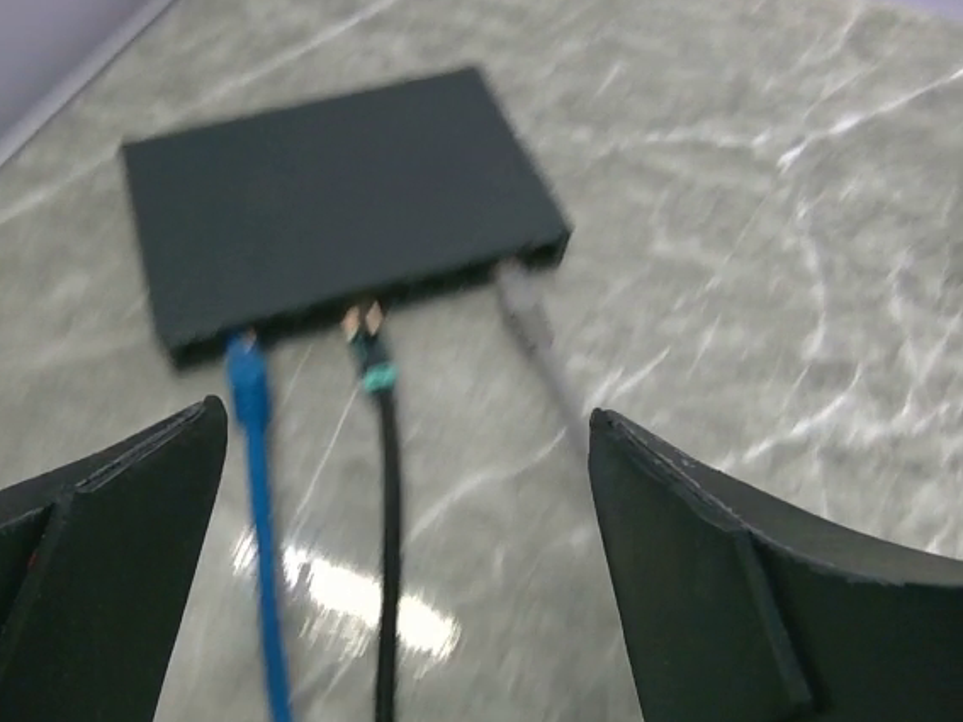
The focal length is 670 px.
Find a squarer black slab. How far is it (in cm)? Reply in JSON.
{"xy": [284, 214], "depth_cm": 25.4}
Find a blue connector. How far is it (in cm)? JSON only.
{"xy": [247, 367], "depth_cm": 22.9}
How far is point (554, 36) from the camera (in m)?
0.35
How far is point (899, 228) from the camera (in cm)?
29.6
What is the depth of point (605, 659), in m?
0.20
